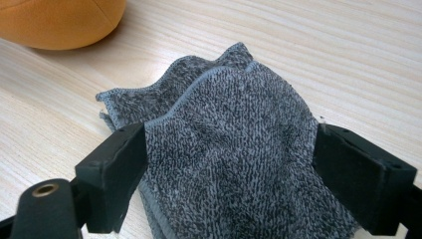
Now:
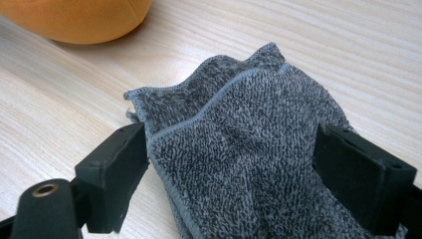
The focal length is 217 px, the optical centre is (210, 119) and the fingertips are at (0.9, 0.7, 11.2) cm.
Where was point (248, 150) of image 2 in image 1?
[215, 144]
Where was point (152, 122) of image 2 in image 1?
[124, 122]
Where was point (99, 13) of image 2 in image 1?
[69, 19]
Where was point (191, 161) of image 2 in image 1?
[160, 157]
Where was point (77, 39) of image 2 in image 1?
[50, 45]
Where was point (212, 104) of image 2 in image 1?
[181, 101]
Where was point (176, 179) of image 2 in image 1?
[146, 174]
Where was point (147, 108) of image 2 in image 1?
[119, 108]
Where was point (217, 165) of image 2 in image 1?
[187, 160]
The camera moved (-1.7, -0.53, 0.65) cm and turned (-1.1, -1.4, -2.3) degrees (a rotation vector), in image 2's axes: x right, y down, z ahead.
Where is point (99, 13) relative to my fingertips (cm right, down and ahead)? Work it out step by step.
Match in image 1: (69, 19)
Lens distortion: small
Corrected for the turn = (69, 19) rotated by (1.1, 1.4, 2.3) degrees = (79, 10)
Disparity in x = 79 - 99 = -20 px
Pixels from centre = 79 - 210 = -131 px
Depth = (focal length · move right - pixels from centre · move ahead) / disparity = (217 · (-1.7) - (-131) · 0.65) / (-20) = (-368.9 - (-85.15)) / (-20) = -283.75 / (-20) = 14.2 cm
Right of the camera ≈ -7.4 cm
Down from the camera ≈ -7.0 cm
From the fingertips = (right, down, depth) - fingertips = (-7.4, -7.0, 14.2) - (0.9, 0.7, 11.2) = (-8.3, -7.7, 3.0) cm
Between the fingers? no
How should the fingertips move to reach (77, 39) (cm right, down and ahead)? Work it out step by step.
Match in image 1: (50, 45)
Lens distortion: small
Corrected for the turn = (50, 45) rotated by (1.1, 1.4, 2.3) degrees = (60, 35)
Disparity in x = 60 - 77 = -17 px
Pixels from centre = 60 - 210 = -150 px
Depth = (focal length · move right - pixels from centre · move ahead) / disparity = (217 · (-1.7) - (-150) · 0.65) / (-17) = (-368.9 - (-97.5)) / (-17) = -271.4 / (-17) = 16.0 cm
Right of the camera = (x - centre x) · depth / focal length = (77 - 210) · 16.0 / 217 = -9.8 cm
Down from the camera = (y - centre y) · depth / focal length = (39 - 119) · 16.0 / 217 = -5.9 cm
From the fingertips = (right, down, depth) - fingertips = (-9.8, -5.9, 16.0) - (0.9, 0.7, 11.2) = (-10.7, -6.6, 4.8) cm
Between the fingers? no
